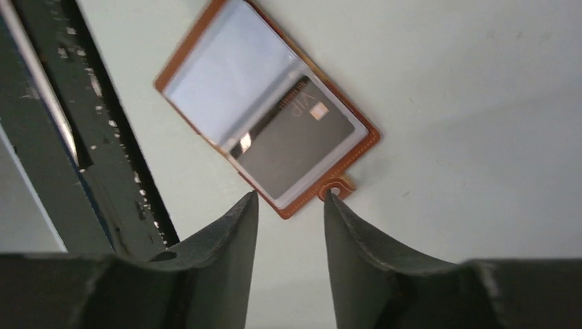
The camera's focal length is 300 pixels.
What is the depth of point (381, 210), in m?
0.234
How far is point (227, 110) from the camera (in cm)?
22.8
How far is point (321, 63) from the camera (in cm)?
21.4
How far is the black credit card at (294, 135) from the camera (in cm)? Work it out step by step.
Actual size ≈ 8.5 cm
Edge pixels: (252, 177), (331, 100)
Size in pixels = √((331 − 252)² + (177 − 100)²) = 110 px
Distance from the camera = focal length × actual size / size in pixels = 300 × 8.5 / 110 = 23.2 cm
